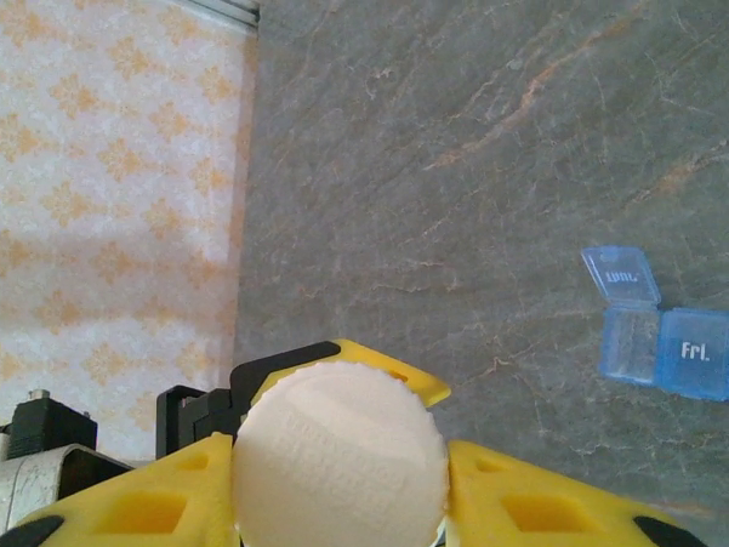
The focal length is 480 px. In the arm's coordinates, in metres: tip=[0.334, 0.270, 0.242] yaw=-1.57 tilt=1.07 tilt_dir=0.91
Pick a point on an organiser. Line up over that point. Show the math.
Organiser: at (659, 341)
Where the gripper would land: (347, 465)
Offset right in the picture ~ -0.024 m, after correcting for the viewing angle (in raw pixels, the point is right of the landing spot)
Offset up in the picture ~ 0.025 m
Picture right, in the arm's axes = (cos(yaw), sin(yaw)) = (cos(-1.57), sin(-1.57)) = (0.001, -1.000)
Picture up, in the arm's axes = (-sin(yaw), cos(yaw)) = (1.000, 0.001)
Move = offset right * picture right + offset up * picture up = -0.024 * (0.001, -1.000) + 0.025 * (1.000, 0.001) = (0.025, 0.024) m
New position = tip + move = (0.334, 0.270) + (0.025, 0.024) = (0.359, 0.294) m
Distance to move = sqrt(0.025**2 + 0.024**2) = 0.035 m
Lined up already (within 0.02 m)? 0.035 >= 0.02, so no
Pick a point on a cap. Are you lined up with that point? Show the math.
Cap: at (341, 466)
Where the gripper would land: (347, 465)
Offset right in the picture ~ 0.007 m
Offset up in the picture ~ 0.002 m
Picture right, in the arm's axes = (cos(yaw), sin(yaw)) = (cos(-1.57), sin(-1.57)) = (0.001, -1.000)
Picture up, in the arm's axes = (-sin(yaw), cos(yaw)) = (1.000, 0.001)
Move = offset right * picture right + offset up * picture up = 0.007 * (0.001, -1.000) + 0.002 * (1.000, 0.001) = (0.002, -0.007) m
New position = tip + move = (0.334, 0.270) + (0.002, -0.007) = (0.336, 0.263) m
Distance to move = sqrt(0.002**2 + (-0.007)**2) = 0.007 m
Lined up (within 0.02 m)? 0.007 < 0.02, so yes
